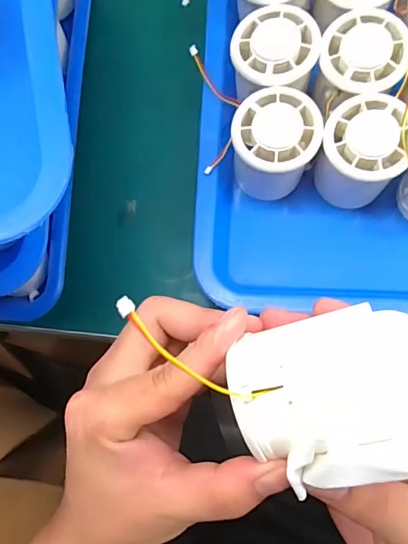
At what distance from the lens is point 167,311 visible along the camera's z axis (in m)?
0.199

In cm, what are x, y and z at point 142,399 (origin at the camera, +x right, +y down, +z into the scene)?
(-2.5, 5.2, 17.1)

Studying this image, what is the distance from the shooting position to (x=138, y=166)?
36.4 centimetres

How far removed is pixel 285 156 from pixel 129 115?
140 millimetres

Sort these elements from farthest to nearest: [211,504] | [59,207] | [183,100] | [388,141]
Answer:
[183,100], [59,207], [388,141], [211,504]

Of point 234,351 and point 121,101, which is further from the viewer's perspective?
point 121,101

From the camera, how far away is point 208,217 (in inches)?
12.46

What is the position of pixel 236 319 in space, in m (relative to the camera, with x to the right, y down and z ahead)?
(0.012, 0.020, 0.173)

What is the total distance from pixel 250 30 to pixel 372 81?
0.087m

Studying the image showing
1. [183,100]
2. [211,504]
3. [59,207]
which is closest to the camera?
[211,504]

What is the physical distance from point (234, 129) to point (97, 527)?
0.813ft

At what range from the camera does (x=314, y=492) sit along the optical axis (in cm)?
16.1

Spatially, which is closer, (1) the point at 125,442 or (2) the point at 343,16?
(1) the point at 125,442

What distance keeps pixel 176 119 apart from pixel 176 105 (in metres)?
0.012

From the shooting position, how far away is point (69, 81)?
1.163 ft

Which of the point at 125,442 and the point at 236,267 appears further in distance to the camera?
the point at 236,267

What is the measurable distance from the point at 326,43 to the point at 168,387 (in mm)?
255

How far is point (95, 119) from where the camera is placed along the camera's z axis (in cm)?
35.1

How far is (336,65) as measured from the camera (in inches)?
12.13

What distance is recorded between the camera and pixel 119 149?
1.176 feet

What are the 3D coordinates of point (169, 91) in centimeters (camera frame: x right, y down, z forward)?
(-3.0, -14.3, 37.9)

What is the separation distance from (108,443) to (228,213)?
0.210 m

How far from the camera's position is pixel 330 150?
295 mm
